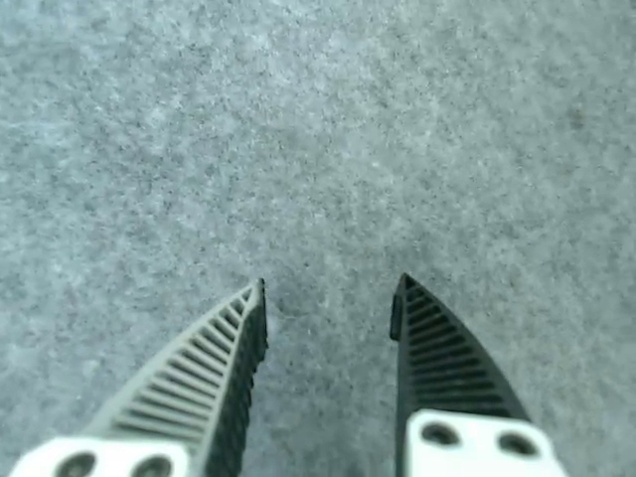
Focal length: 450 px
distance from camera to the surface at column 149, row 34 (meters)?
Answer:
0.141 m.
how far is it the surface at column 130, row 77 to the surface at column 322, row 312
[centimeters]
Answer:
9.4 cm.
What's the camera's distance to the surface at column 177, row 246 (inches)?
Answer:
5.3 in.
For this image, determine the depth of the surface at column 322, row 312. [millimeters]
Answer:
144 mm.
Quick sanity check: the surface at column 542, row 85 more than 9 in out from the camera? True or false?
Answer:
False.
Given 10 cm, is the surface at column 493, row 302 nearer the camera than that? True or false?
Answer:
False.
